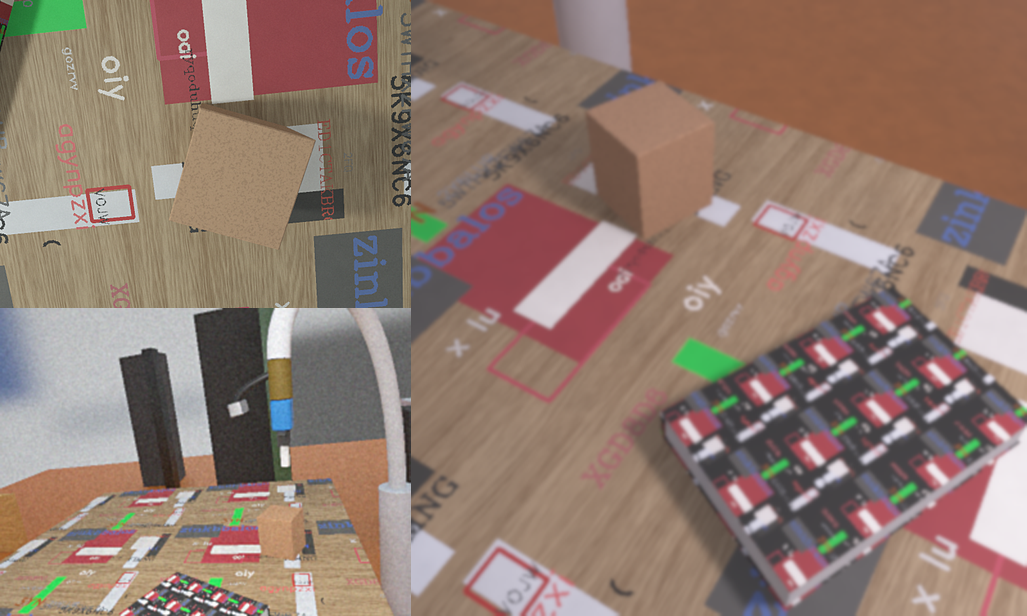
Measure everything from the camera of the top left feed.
Which has more distance from the camera: the point at (139, 201) or the point at (244, 183)?
Answer: the point at (139, 201)
Depth of the box at pixel (241, 176) from the viewer? Don't use digits.
Answer: eight inches
The point at (325, 23) — depth? Don't use digits.
Answer: eleven inches
Depth to the point at (403, 85), please. Don't use digits.
Answer: eleven inches
please estimate depth for the point at (387, 70)
Don't use digits.
Answer: eleven inches
The point at (336, 97) is how far from the camera? Don't use digits.
Answer: eleven inches
At what distance from the camera does the point at (397, 75) appear? Don't use digits.
Answer: eleven inches
